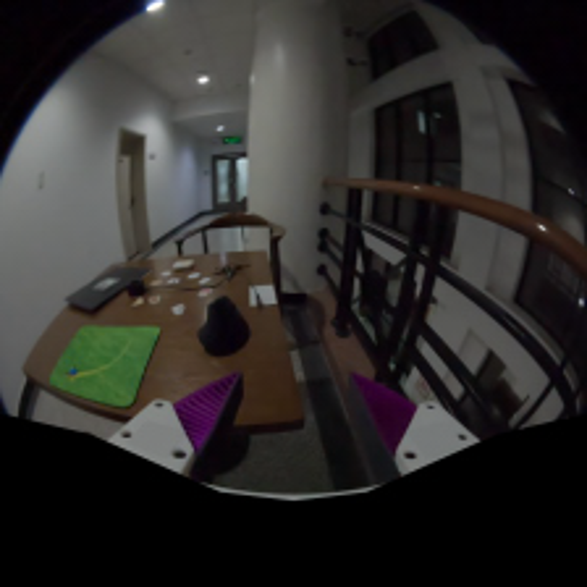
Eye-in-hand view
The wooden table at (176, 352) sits 35.2 centimeters from the camera.
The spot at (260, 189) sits 161.1 centimeters from the camera.
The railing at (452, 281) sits 46.7 centimeters from the camera.
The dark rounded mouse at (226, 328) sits 36.5 centimeters from the camera.
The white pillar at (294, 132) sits 130.3 centimeters from the camera.
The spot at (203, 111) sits 310.7 centimeters from the camera.
